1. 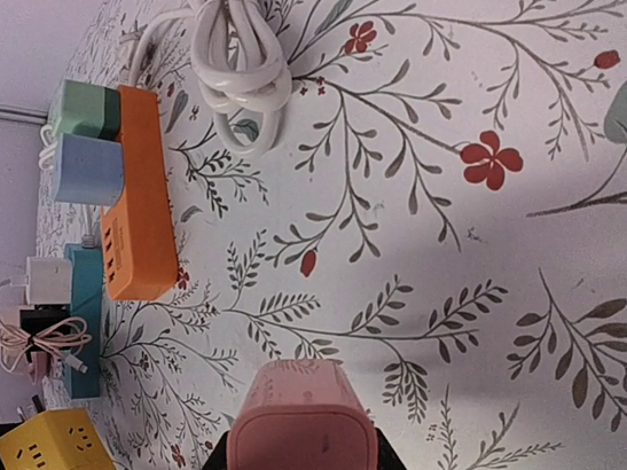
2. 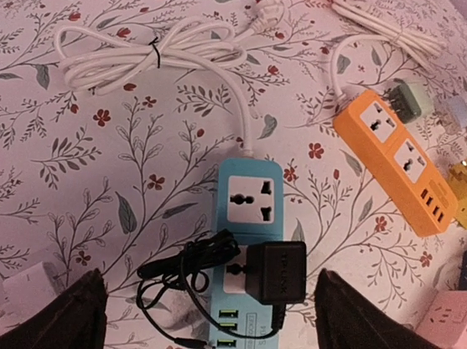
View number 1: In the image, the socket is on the left.
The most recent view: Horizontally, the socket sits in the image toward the right.
